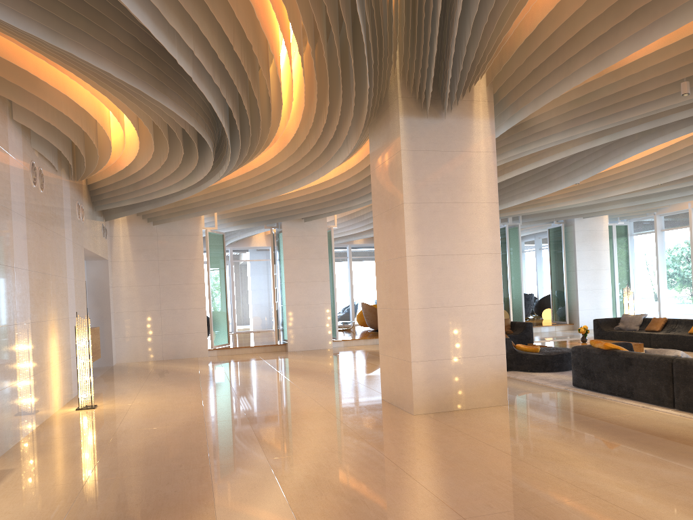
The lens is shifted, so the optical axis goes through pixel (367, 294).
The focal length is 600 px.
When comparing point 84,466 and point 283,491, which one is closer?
point 283,491

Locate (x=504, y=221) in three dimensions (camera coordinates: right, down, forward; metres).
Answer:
(4.47, -2.40, 19.56)

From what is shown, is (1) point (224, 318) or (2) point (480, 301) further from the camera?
(1) point (224, 318)

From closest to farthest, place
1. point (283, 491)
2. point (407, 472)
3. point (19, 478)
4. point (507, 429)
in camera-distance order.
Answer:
1. point (283, 491)
2. point (407, 472)
3. point (19, 478)
4. point (507, 429)

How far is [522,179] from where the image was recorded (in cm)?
1366

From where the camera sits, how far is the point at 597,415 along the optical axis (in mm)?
6587

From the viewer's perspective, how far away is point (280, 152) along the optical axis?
10.5m

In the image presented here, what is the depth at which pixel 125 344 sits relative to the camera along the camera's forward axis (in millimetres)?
15376

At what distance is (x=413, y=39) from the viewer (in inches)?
241

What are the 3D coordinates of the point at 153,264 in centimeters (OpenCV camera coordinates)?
(-555, -79, 1560)

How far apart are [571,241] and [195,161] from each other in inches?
526

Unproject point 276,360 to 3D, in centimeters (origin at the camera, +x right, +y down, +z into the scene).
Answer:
(-214, 155, 1412)

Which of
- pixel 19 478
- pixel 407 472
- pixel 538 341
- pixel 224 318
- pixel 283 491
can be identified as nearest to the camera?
pixel 283 491

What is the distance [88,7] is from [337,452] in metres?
4.29

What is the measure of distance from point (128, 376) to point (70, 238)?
3.39 metres

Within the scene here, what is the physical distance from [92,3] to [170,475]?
388 centimetres

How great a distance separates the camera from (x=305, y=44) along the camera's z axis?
844 centimetres

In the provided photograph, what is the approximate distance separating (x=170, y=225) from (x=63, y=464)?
35.8 feet

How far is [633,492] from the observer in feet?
13.5

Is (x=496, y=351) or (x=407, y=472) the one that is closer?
(x=407, y=472)

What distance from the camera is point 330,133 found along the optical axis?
8.49m

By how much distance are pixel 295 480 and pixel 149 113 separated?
4950 mm

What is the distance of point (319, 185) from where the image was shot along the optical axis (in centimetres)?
1346
